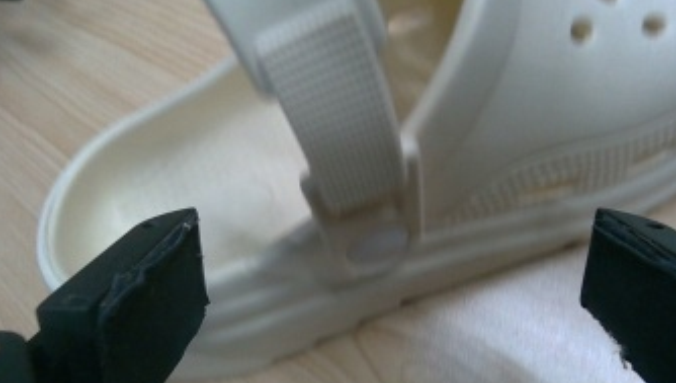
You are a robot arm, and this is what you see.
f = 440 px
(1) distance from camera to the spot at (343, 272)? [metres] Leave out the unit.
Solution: 0.116
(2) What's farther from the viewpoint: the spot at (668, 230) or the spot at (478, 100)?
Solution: spot at (478, 100)
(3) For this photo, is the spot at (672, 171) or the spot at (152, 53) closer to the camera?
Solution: spot at (672, 171)
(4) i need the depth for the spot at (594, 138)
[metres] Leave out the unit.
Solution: 0.113
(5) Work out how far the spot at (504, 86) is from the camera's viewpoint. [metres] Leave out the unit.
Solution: 0.098
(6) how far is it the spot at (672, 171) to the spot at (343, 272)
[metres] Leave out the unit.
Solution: 0.109
